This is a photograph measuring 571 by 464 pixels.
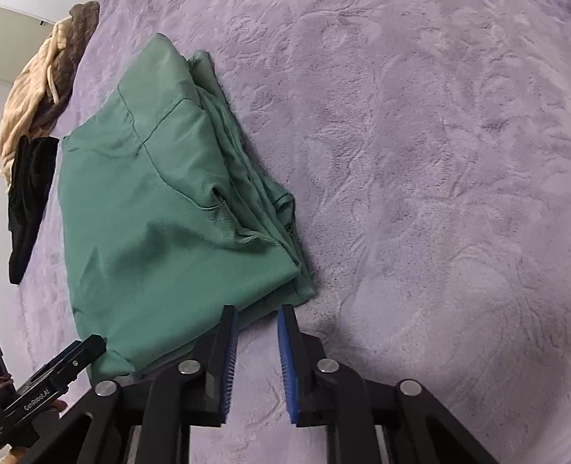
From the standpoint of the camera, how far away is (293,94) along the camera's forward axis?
0.569ft

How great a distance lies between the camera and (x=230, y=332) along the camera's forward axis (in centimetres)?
9.7

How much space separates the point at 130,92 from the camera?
20.9 cm

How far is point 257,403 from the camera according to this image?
14.9 centimetres

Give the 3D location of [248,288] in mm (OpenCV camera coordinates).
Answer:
(-19, 30, 142)

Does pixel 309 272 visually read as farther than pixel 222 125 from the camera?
No

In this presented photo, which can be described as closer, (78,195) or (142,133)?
(142,133)

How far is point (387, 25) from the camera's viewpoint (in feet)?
0.465

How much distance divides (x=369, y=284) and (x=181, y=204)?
0.387 feet

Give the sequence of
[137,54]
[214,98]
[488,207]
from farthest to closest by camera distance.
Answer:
[137,54], [214,98], [488,207]

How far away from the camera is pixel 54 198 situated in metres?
0.408

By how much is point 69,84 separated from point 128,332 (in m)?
0.701

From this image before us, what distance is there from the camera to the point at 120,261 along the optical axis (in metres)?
0.181

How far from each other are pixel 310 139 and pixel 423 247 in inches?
3.63

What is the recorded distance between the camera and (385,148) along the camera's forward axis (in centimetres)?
13.8

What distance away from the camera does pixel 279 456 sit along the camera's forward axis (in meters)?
0.130

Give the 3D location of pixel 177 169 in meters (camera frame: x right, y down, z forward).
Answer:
(-0.067, -0.040, 0.162)

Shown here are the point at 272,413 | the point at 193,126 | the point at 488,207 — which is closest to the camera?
the point at 488,207

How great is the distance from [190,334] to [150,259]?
60 millimetres

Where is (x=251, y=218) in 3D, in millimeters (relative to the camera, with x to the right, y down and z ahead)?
(-19, -7, 155)

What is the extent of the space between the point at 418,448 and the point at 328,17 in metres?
0.246

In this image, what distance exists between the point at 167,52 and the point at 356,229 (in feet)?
0.698

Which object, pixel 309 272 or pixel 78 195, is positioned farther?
pixel 78 195
